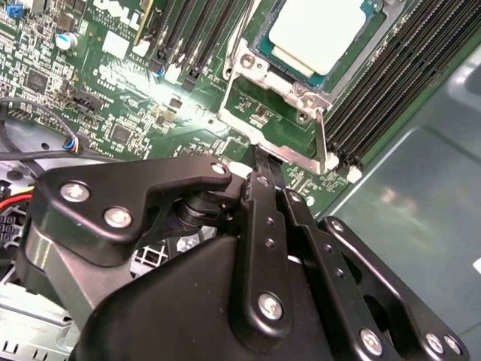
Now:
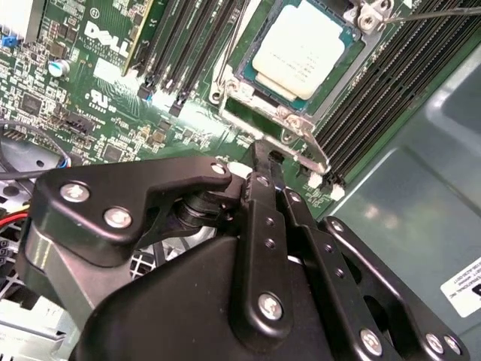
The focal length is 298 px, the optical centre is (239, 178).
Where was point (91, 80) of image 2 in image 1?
[100, 54]
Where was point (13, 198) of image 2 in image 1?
[17, 183]
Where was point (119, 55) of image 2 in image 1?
[129, 27]
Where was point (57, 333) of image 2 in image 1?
[64, 319]
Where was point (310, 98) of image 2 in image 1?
[328, 74]
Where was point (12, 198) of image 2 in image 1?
[16, 182]
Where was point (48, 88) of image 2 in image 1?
[55, 63]
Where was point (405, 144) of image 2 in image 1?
[426, 124]
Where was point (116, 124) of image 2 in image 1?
[125, 102]
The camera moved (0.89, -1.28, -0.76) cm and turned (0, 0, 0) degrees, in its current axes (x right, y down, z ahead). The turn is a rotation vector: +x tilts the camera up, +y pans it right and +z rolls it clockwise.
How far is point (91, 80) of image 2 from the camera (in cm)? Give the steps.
In image 1: (100, 54)
Lens distortion: small
Without the rotation = (100, 54) rotated by (0, 0, 0) degrees = (100, 54)
Shift in y = 54 - 80 = -26 px
Pixels from centre = 54 - 178 = -124 px
Depth = (focal length * move down - pixels from centre * move ahead) / shift = (298 * (-1.28) - (-124) * (-0.76)) / (-26) = (-381.44 - 94.24) / (-26) = -475.68 / (-26) = 18.3 cm
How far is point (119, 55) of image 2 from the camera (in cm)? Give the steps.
In image 1: (129, 27)
Lens distortion: small
Without the rotation = (129, 27) rotated by (0, 0, 0) degrees = (129, 27)
Shift in y = 27 - 55 = -28 px
Pixels from centre = 27 - 178 = -151 px
Depth = (focal length * move down - pixels from centre * move ahead) / shift = (298 * (-1.28) - (-151) * (-0.76)) / (-28) = (-381.44 - 114.76) / (-28) = -496.2 / (-28) = 17.7 cm
